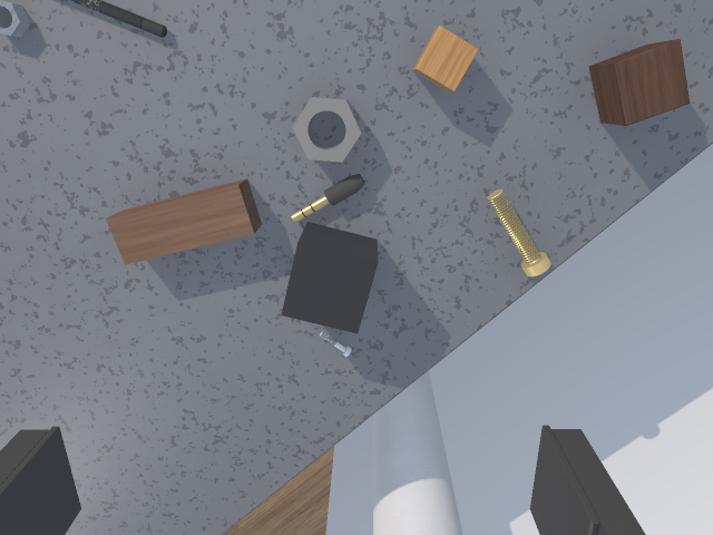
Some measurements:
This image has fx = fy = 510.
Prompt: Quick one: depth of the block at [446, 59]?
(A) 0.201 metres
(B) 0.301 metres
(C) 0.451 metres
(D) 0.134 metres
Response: B

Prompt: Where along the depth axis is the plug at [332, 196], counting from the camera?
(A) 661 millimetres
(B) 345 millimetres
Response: B

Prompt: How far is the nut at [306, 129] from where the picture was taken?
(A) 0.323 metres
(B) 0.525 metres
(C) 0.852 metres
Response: A

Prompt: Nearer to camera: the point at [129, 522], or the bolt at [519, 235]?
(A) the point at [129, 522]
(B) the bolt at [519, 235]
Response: B

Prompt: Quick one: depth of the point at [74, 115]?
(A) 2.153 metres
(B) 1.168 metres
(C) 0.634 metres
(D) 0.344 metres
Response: D

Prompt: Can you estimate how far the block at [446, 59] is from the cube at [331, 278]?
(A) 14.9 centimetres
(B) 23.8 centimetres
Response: A

